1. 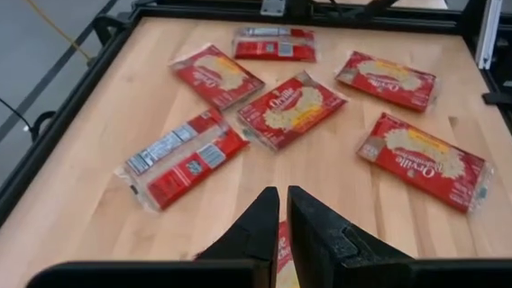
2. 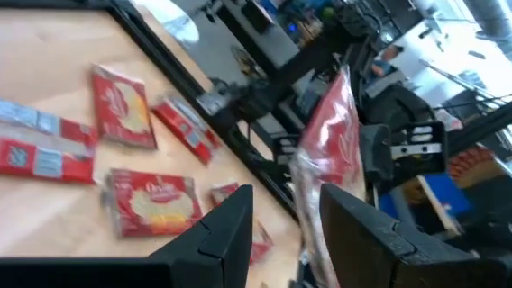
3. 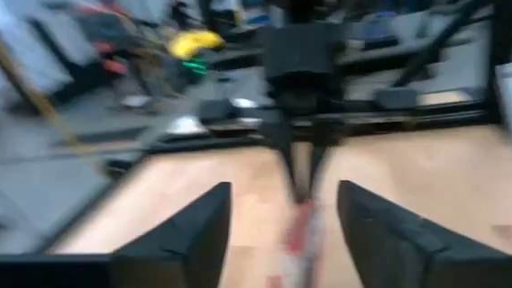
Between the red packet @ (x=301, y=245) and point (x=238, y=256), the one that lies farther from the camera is point (x=238, y=256).
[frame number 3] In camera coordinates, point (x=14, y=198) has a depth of 2.751 m.
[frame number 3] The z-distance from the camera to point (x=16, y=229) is 2.240 m.
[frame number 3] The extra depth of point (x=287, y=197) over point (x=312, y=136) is 0.228 m.
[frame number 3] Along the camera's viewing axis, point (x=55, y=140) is 4.000 m out.
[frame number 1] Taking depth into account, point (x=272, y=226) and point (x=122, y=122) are 0.479 m apart.
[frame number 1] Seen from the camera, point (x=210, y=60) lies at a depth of 0.565 m.
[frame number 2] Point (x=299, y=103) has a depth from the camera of 1.086 m.
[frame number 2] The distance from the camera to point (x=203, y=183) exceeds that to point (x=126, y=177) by 0.147 m.
